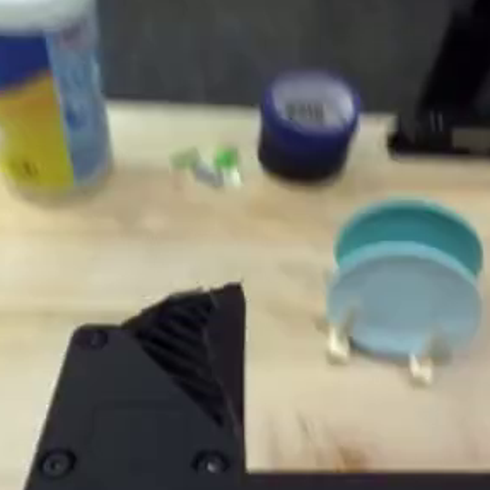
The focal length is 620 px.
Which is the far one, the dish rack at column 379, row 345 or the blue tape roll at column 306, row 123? the blue tape roll
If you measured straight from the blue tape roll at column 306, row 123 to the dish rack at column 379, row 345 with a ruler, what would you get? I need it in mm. 218 mm
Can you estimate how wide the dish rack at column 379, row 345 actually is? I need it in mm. 111 mm
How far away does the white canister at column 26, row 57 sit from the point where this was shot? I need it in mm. 463 mm
